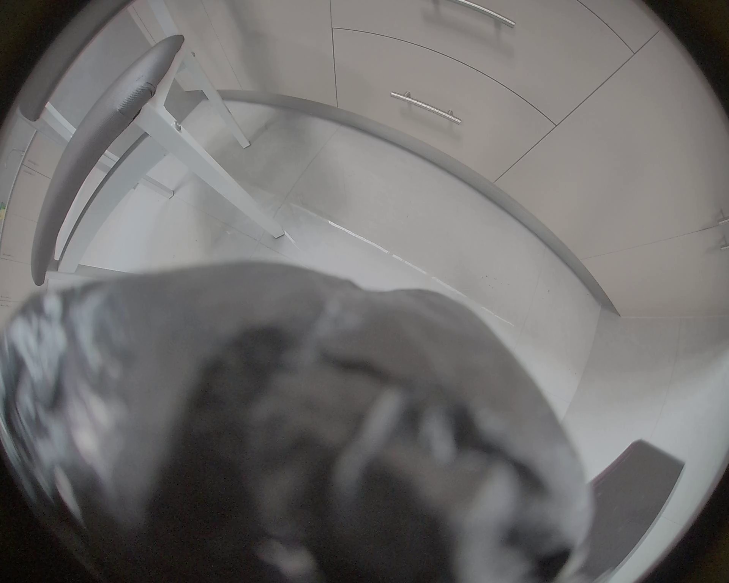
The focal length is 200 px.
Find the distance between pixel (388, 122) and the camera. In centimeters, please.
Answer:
About 39.6 cm
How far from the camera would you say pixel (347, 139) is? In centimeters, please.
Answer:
About 51.5 cm
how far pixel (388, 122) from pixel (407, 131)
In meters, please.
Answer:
About 0.053 m
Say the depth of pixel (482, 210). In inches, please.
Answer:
About 20.5 in
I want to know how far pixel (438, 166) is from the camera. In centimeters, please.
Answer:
About 52.3 cm
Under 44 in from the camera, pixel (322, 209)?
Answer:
Yes
